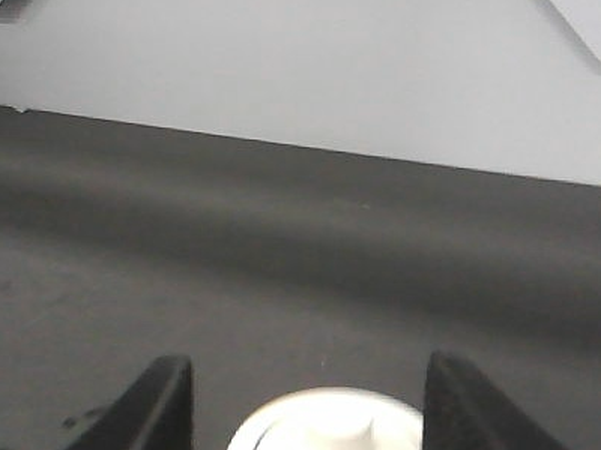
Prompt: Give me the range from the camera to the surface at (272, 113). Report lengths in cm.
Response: 88.4 centimeters

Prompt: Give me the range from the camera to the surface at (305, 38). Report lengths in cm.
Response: 83.0 centimeters

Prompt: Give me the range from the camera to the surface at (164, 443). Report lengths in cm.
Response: 10.1 centimeters

